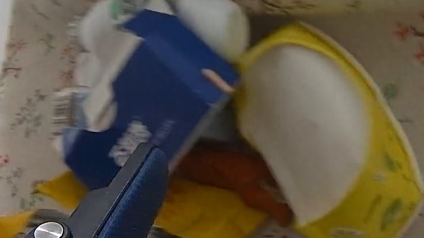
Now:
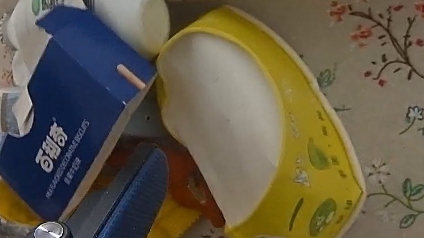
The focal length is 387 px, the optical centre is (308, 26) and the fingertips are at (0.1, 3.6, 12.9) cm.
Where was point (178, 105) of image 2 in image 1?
[256, 111]
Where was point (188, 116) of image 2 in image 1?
[266, 121]
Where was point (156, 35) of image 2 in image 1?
[237, 45]
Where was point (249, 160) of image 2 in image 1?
[333, 160]
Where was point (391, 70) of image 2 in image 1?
out of view
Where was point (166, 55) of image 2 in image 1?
[252, 63]
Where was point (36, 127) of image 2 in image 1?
[117, 124]
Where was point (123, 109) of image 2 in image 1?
[207, 110]
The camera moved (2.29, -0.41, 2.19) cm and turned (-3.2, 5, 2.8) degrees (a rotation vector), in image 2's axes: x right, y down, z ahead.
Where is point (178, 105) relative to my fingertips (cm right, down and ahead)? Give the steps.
Same point in image 1: (256, 111)
Lens distortion: too large to triangulate
Depth by eye ≈ 16.8 cm
Right of the camera ≈ -6.0 cm
Down from the camera ≈ 3.6 cm
Offset = (right, down, depth) − fingertips = (-6.0, 3.6, 16.8) − (0.1, 3.6, 12.9) = (-6.1, 0.0, 3.9) cm
If I closed now, would that point be between the fingertips? no
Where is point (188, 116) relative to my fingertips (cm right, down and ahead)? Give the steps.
Same point in image 1: (266, 121)
Lens distortion: too large to triangulate
Depth by eye ≈ 16.5 cm
Right of the camera ≈ -5.4 cm
Down from the camera ≈ 4.0 cm
Offset = (right, down, depth) − fingertips = (-5.4, 4.0, 16.5) − (0.1, 3.6, 12.9) = (-5.5, 0.4, 3.6) cm
If I closed now, would that point be between the fingertips? no
